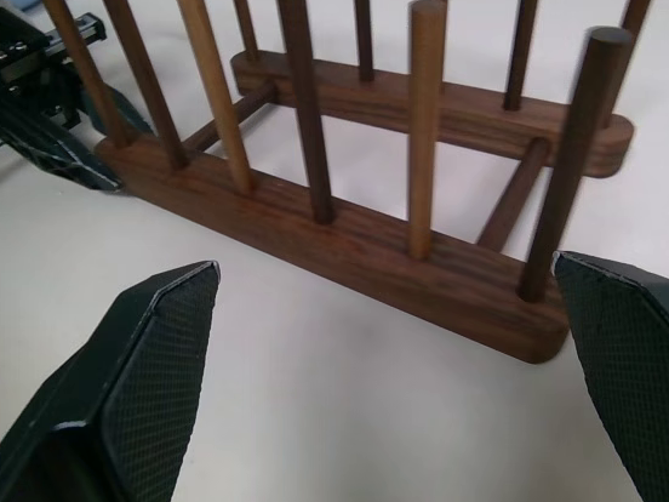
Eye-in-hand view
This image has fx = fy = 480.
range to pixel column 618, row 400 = 7.8 centimetres.
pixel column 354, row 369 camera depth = 16.1 centimetres.
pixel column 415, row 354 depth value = 16.2 centimetres.
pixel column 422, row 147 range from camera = 13.4 centimetres.
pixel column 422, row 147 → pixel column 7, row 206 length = 22.8 centimetres.
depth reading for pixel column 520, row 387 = 14.8 centimetres.
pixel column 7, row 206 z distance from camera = 25.1 centimetres.
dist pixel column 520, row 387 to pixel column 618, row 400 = 7.3 centimetres.
